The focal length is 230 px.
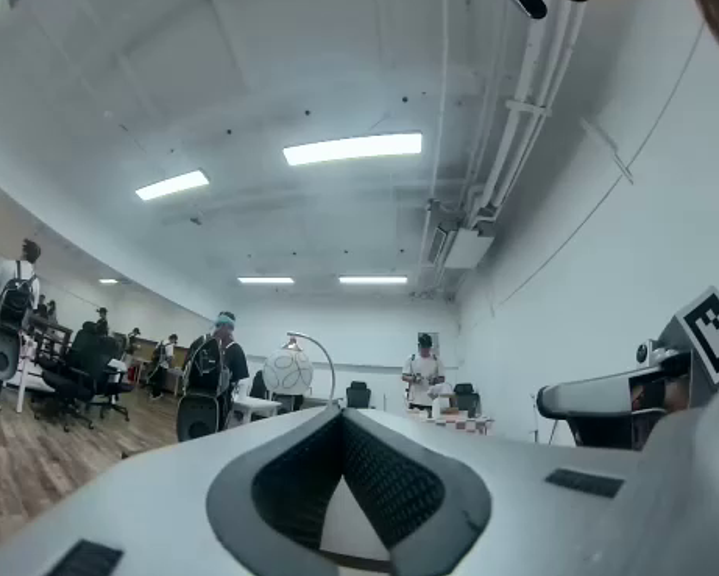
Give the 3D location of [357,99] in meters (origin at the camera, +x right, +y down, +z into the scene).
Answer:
(0.008, -2.011, 2.105)

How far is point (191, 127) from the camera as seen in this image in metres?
2.224

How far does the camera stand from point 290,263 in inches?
192.80

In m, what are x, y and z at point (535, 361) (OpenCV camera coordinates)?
(1.925, 0.797, 2.198)

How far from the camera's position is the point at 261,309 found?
568.9cm

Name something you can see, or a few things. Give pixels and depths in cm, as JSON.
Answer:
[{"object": "globe shade", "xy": [287, 375], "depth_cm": 52.3}]

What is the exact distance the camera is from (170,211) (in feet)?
11.526

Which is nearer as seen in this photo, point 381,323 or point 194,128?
point 194,128

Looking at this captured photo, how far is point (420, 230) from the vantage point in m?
3.749

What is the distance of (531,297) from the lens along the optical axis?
235.9 cm

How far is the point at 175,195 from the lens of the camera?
3.185 metres

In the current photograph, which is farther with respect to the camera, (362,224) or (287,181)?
(362,224)

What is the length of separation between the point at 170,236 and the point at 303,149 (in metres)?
3.774

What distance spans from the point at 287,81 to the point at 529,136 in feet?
7.728

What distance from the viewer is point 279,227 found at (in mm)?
3869

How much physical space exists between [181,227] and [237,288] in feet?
8.000

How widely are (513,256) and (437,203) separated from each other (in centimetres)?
127.4

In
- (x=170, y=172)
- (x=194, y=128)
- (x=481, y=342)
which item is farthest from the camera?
(x=481, y=342)
